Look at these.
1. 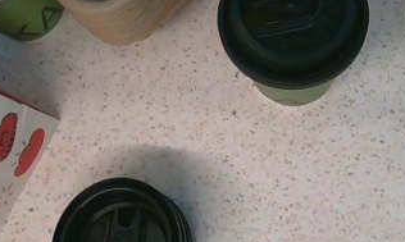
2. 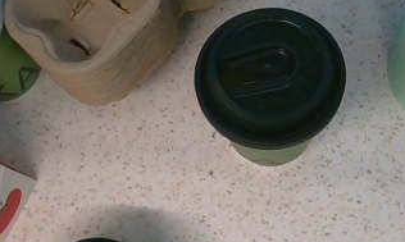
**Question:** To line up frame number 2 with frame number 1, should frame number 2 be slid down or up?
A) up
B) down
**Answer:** A) up

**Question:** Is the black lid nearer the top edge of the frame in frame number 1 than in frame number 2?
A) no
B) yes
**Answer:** B) yes

